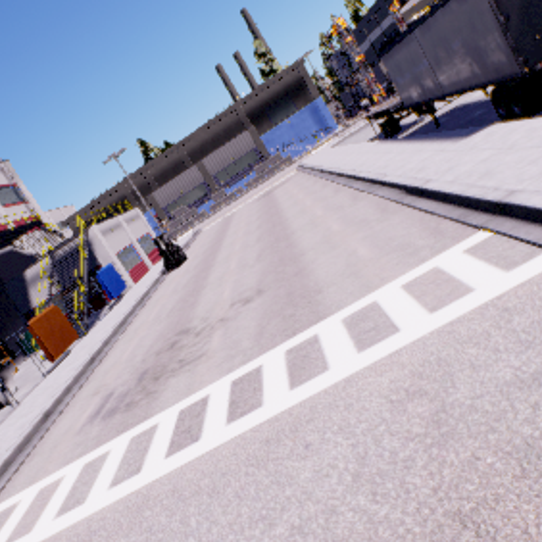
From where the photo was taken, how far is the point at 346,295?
37.4 feet

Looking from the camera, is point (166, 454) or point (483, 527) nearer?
point (483, 527)

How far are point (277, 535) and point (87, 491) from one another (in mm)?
4961

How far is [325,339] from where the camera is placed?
31.9ft

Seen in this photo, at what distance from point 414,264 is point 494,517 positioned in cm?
692

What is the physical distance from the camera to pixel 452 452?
5.20m

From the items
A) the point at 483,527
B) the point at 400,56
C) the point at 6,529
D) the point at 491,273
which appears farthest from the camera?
the point at 400,56

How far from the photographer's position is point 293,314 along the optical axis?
40.2 ft

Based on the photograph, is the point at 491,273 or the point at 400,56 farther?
the point at 400,56

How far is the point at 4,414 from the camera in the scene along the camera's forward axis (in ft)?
70.6

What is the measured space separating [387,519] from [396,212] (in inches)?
457

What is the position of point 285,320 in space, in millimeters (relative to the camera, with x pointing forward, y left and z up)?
(12167, -242, -1020)

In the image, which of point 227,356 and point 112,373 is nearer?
point 227,356

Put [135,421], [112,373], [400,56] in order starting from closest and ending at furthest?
[135,421] < [112,373] < [400,56]

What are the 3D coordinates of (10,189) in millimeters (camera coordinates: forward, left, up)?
(54429, 23534, 7171)

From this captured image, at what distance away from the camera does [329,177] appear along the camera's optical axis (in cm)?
3325

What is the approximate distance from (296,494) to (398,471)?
1074 millimetres

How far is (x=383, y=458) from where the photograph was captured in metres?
5.65

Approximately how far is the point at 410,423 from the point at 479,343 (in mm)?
1396

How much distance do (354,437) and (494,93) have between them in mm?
15790

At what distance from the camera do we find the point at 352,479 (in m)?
5.58

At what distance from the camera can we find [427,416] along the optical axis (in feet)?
19.6

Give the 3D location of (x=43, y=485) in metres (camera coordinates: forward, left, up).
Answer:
(10.76, 4.30, -4.05)
